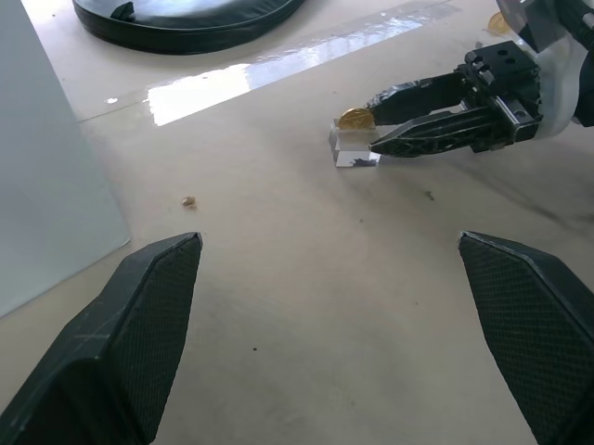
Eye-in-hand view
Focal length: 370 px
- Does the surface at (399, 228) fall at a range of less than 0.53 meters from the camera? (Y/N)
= Y.
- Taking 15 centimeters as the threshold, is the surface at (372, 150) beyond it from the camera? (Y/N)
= Y.
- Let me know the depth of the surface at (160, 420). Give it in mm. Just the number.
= 71
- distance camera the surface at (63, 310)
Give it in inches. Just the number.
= 6.7
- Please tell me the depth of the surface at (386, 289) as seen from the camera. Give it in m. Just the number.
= 0.186
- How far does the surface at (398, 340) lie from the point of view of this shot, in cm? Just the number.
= 16.8
